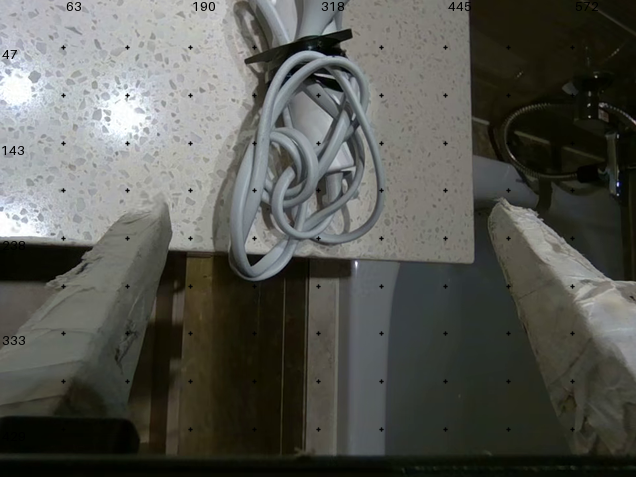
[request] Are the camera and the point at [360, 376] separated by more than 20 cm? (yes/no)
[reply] yes
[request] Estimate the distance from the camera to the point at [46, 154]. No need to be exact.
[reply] 17 cm
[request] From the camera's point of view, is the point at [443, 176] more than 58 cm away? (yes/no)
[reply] no
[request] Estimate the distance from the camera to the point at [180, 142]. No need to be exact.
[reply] 20 cm
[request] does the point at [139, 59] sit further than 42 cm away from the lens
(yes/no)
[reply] no
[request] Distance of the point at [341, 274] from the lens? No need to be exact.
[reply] 56 cm
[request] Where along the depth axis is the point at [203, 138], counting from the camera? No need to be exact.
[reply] 21 cm
